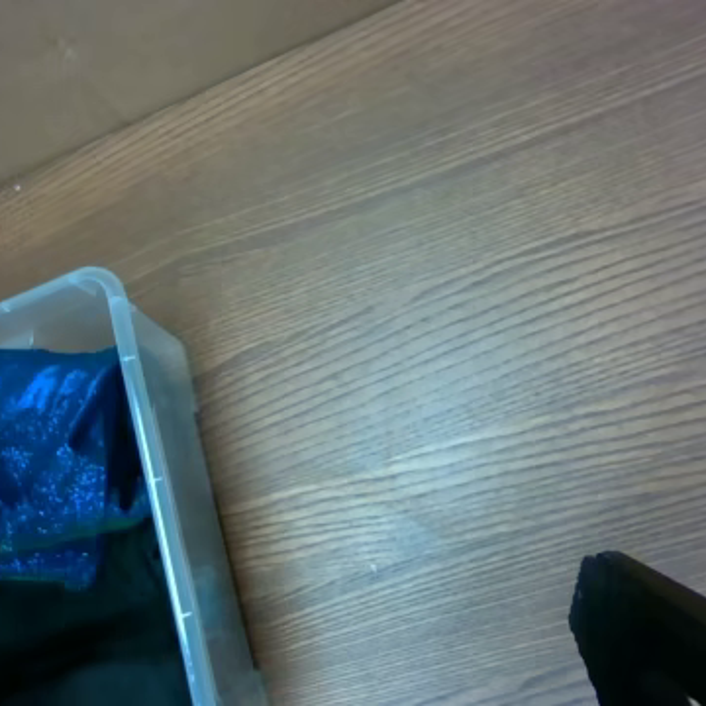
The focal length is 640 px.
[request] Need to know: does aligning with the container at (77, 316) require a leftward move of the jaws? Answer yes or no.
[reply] yes
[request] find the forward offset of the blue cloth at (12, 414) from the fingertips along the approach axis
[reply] around 28.5 cm
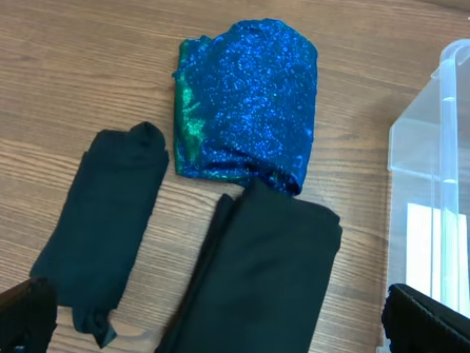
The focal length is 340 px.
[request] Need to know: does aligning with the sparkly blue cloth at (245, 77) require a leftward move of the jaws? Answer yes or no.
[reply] no
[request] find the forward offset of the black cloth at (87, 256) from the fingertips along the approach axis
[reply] around 20.7 cm
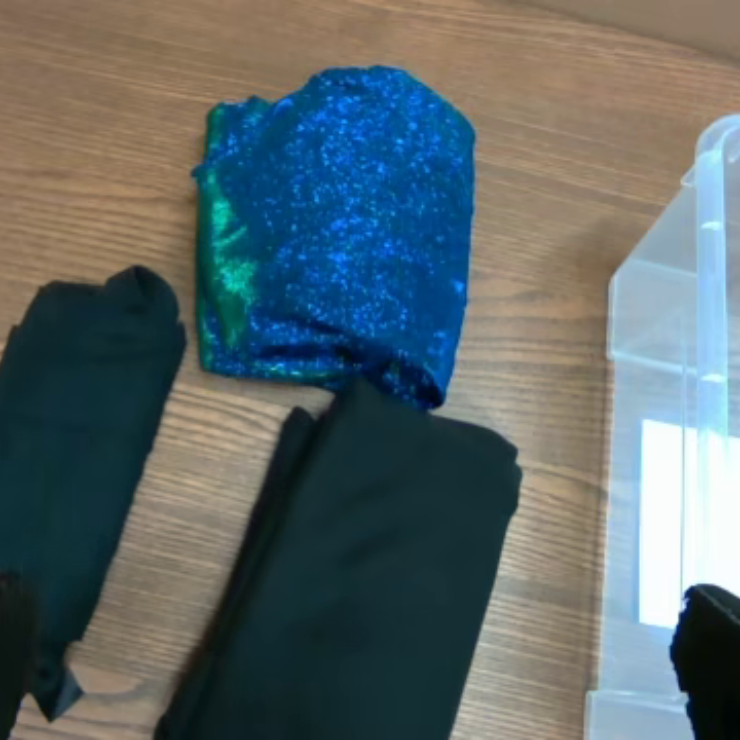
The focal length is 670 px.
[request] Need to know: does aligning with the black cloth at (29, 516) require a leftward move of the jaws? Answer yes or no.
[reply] yes
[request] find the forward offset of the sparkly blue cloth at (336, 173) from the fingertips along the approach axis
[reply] around 31.9 cm
